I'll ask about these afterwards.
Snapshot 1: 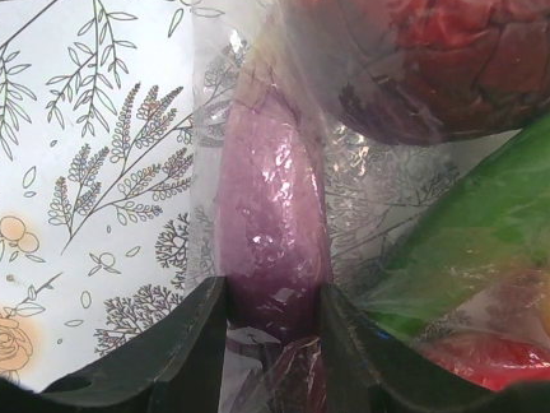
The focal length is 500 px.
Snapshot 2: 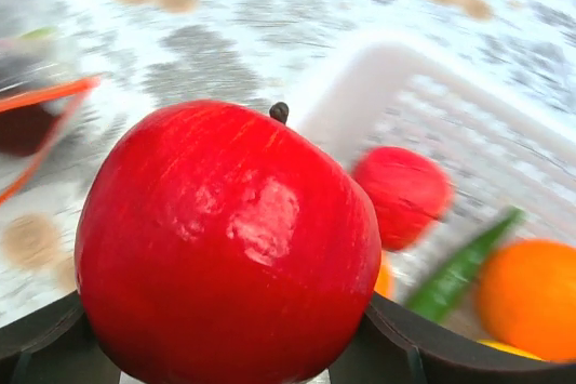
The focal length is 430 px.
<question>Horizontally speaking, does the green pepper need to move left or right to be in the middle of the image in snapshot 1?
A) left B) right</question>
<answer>A</answer>
